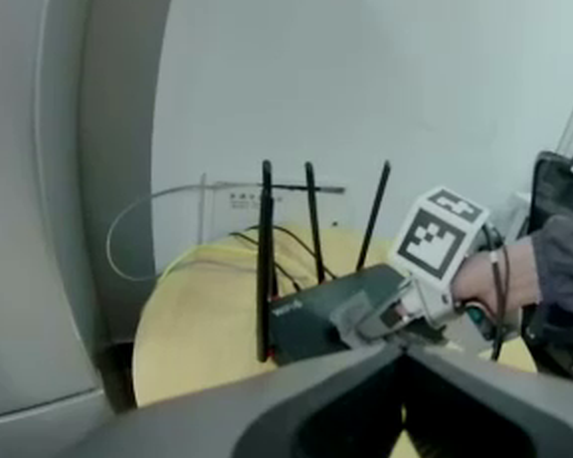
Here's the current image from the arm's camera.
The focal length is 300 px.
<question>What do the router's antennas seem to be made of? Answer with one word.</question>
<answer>Plastic</answer>
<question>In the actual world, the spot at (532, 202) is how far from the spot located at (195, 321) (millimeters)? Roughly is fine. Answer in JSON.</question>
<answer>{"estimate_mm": 1195}</answer>
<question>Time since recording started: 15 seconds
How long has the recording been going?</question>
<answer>15 seconds</answer>
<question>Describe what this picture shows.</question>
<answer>A dark router with upright antennas sits on a round yellowish surface by a pale wall, while a hand wearing a device with a black-and-white marker cube reaches in from the right.</answer>
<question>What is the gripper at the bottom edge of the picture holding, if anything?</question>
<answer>Nothing that can be seen</answer>
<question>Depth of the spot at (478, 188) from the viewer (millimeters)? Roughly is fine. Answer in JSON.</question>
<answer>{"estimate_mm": 875}</answer>
